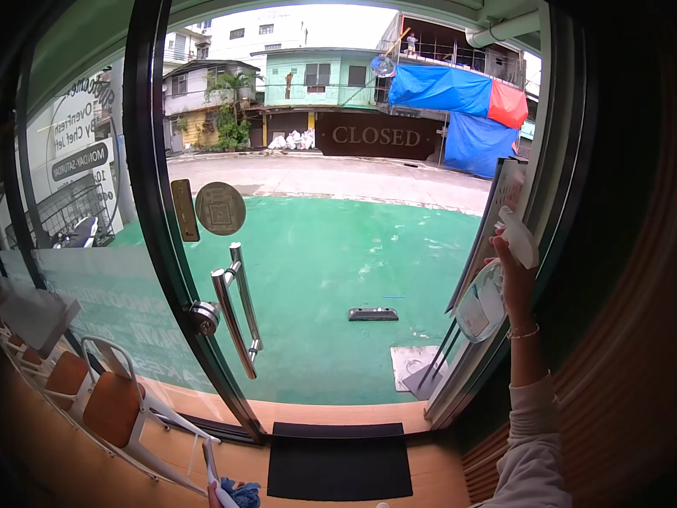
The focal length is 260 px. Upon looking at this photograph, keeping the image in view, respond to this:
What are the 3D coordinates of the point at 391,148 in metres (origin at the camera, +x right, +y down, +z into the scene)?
(0.092, -0.189, 0.430)

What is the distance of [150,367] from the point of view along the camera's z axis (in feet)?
2.924

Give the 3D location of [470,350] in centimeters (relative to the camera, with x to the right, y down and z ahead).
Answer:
(60.7, 44.3, 102.7)

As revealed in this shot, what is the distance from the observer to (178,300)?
0.597 metres

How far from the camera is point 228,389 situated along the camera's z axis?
0.861 meters

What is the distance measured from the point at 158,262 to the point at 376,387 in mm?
1670

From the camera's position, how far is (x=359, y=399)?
1584 millimetres

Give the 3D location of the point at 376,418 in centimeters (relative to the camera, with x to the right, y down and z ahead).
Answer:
(22.7, 104.1, 139.7)

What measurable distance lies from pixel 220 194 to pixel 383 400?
1.671 m

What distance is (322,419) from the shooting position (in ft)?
4.499

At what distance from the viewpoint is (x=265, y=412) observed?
4.361 ft

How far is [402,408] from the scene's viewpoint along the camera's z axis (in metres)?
1.420

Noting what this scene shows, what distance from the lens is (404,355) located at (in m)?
1.983

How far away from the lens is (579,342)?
1.662ft
